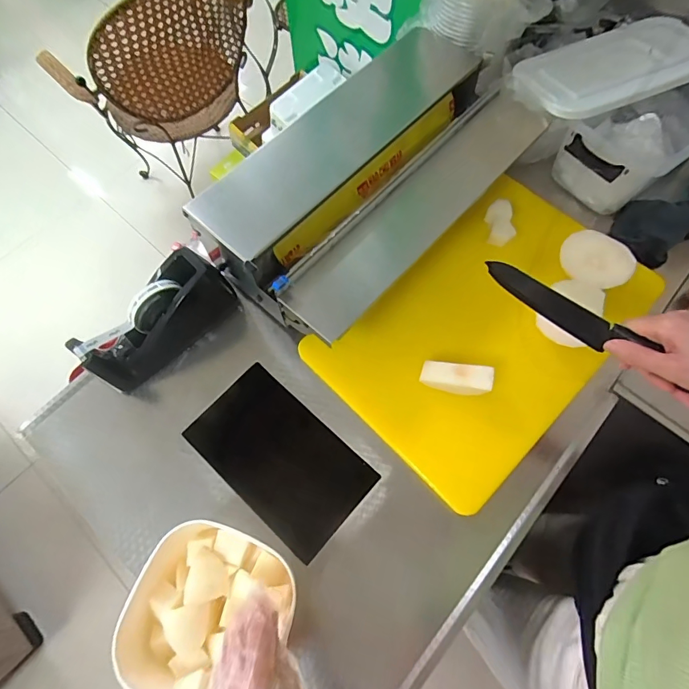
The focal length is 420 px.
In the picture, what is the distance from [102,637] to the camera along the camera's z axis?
3.923 feet

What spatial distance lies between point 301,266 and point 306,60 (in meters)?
0.701

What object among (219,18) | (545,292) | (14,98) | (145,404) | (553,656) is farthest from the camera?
(14,98)

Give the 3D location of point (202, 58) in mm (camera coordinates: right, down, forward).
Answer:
(-364, -730, 1061)

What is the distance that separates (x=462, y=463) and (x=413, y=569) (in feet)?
0.977

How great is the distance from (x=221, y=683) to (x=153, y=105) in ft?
4.010

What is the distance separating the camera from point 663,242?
60.4 cm

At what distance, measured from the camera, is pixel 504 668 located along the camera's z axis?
61.5 centimetres

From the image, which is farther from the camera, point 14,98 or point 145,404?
point 14,98

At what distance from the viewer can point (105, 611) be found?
4.076ft

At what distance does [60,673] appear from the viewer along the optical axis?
3.677ft

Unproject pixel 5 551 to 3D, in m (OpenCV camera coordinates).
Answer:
(-0.954, 0.585, 1.171)

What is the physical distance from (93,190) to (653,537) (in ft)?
6.059

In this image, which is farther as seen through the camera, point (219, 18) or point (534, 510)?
point (219, 18)

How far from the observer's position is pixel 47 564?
1224 millimetres

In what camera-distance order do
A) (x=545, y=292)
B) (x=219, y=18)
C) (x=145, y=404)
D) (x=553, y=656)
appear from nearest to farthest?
(x=545, y=292), (x=553, y=656), (x=145, y=404), (x=219, y=18)

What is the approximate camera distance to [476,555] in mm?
726

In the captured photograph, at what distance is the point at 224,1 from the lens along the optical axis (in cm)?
96.8

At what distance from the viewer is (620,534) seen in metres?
0.478

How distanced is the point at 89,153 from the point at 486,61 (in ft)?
5.036

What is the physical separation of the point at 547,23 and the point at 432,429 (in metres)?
0.648

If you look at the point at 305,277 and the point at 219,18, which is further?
the point at 219,18

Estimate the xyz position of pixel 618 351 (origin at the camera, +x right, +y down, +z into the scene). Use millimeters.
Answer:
(255, 6, 386)
